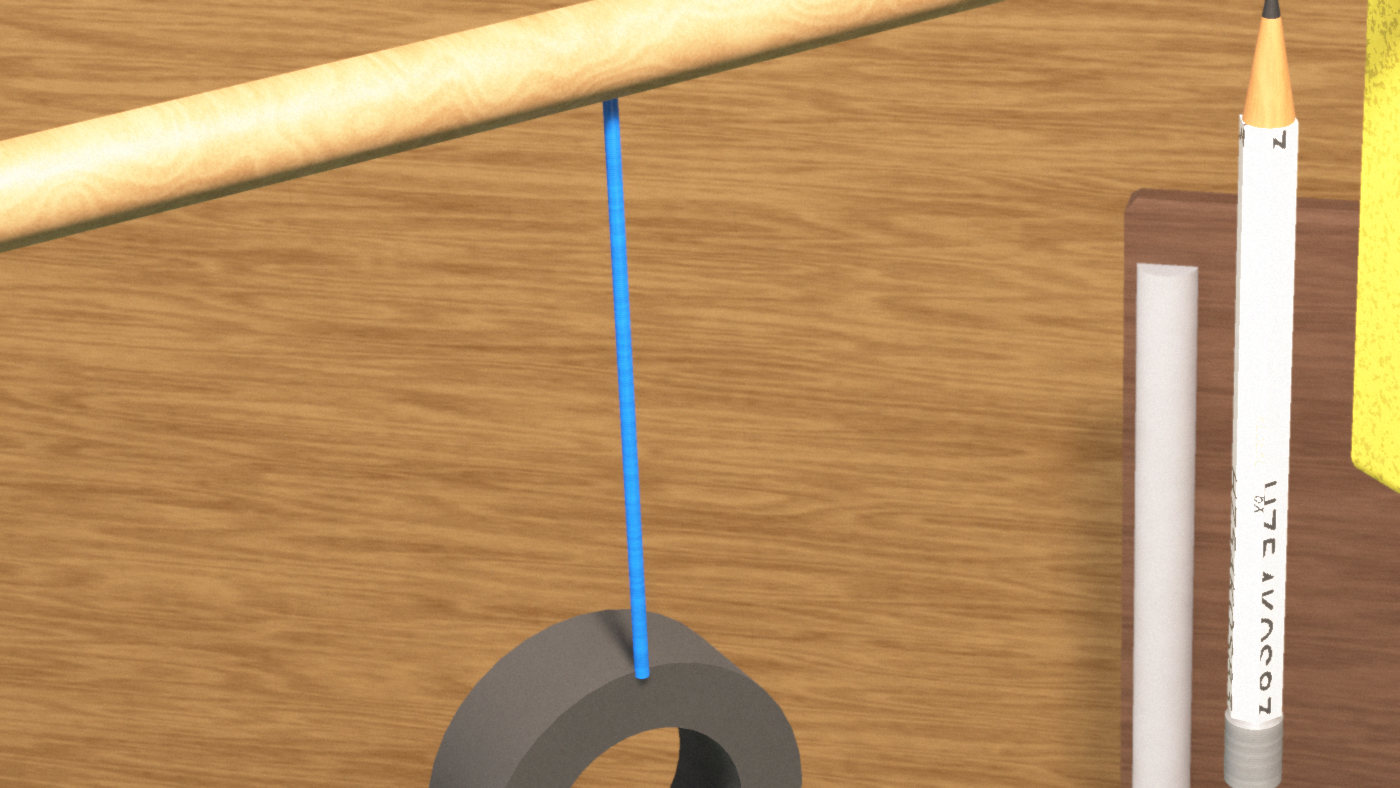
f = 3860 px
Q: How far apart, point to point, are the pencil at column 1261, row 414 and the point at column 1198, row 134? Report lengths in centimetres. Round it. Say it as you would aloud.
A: One hundred eighty-four centimetres.
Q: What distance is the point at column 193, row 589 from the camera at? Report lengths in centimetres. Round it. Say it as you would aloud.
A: Two hundred seventy-five centimetres.
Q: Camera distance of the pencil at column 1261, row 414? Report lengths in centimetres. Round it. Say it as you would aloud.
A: Fifty-nine centimetres.
